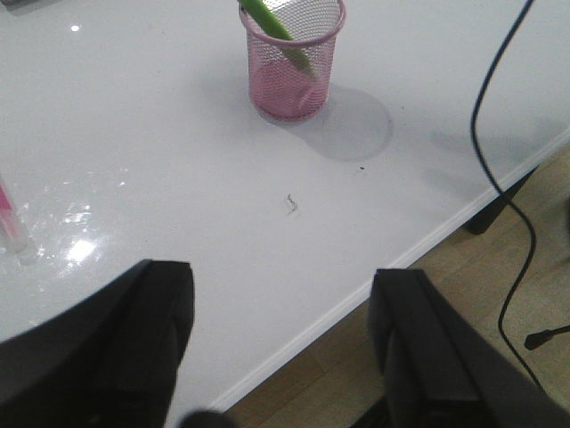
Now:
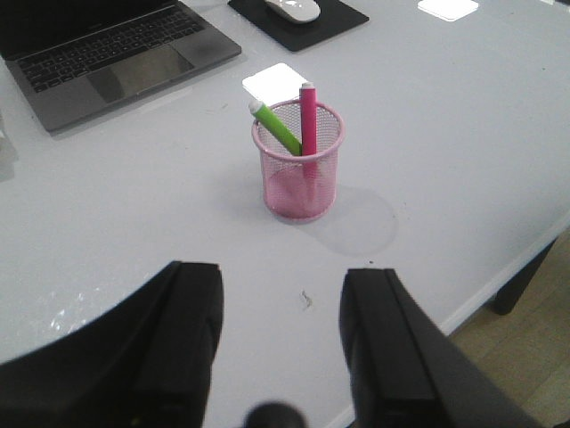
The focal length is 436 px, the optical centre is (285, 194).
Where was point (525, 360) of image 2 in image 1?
[493, 277]
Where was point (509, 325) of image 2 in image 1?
[482, 245]
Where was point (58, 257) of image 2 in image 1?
[20, 146]
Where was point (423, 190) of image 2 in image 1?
[423, 96]
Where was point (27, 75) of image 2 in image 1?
out of view
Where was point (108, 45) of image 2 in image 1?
out of view
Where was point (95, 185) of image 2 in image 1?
[60, 69]
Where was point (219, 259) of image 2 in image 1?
[199, 157]
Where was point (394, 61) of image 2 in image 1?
out of view
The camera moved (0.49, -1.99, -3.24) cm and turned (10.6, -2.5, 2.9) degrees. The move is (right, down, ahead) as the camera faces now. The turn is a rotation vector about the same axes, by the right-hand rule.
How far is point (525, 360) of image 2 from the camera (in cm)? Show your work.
In image 1: (493, 277)
Lens distortion: small
With the camera's turn undone = (493, 277) rotated by (-10.6, 2.5, -2.9) degrees = (535, 355)
Disparity in x = 535 - 525 = 10 px
Pixels from centre = 535 - 285 = 250 px
Depth = (focal length * move right - pixels from centre * move ahead) / disparity = (436 * 0.49 - 250 * (-3.24)) / 10 = (213.64 - (-810)) / 10 = 1023.64 / 10 = 102.4 cm
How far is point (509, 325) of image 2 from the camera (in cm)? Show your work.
In image 1: (482, 245)
Lens distortion: small
With the camera's turn undone = (482, 245) rotated by (-10.6, 2.5, -2.9) degrees = (518, 320)
Disparity in x = 518 - 509 = 9 px, too small to triangulate
Estimated depth: about 106.9 cm
